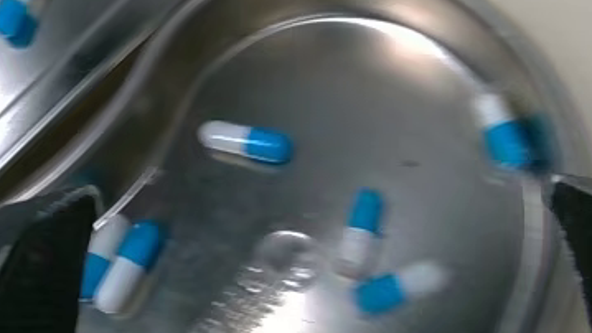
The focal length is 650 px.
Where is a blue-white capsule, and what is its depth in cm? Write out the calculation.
Location: (258, 144)
Opposite edges: (198, 132), (291, 151)
Apparent size = sqrt((291 - 198)^2 + (151 - 132)^2) = 95 px
Actual size: about 2.5 cm
Depth = focal length * actual size / apparent size = 650 * 2.5 / 95 = 17.1 cm
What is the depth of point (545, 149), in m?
0.145
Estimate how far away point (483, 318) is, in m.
0.139
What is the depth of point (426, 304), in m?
0.143
